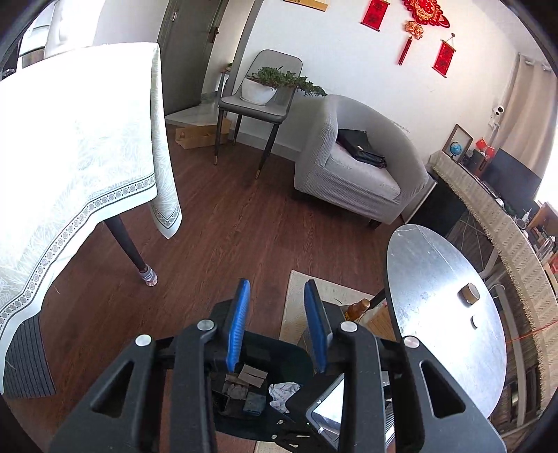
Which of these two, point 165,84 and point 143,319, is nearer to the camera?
point 143,319

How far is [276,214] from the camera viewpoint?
1149 mm

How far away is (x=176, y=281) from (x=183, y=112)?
2.046 meters

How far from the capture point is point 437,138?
1.281 m

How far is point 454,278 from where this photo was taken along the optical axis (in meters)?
0.346

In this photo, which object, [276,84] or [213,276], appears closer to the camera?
[213,276]

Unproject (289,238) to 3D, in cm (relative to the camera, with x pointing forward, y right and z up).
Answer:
(104.7, 6.3, -3.8)

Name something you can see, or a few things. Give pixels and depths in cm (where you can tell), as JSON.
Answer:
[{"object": "cloth-draped dining desk", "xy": [70, 146]}, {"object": "grey armchair", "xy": [352, 174], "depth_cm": 104.0}]

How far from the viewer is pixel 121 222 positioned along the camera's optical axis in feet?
1.445

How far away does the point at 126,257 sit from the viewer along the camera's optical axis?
0.688 meters

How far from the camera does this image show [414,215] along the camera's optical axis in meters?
1.501

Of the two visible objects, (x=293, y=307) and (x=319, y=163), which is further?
(x=319, y=163)

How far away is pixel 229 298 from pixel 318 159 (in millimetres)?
769

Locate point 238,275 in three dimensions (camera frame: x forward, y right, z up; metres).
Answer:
(0.815, -0.151, -0.172)

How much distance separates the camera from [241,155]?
151.9 centimetres

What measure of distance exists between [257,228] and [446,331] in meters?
0.890

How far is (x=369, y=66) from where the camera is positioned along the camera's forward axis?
1087mm

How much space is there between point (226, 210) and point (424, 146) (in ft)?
5.315
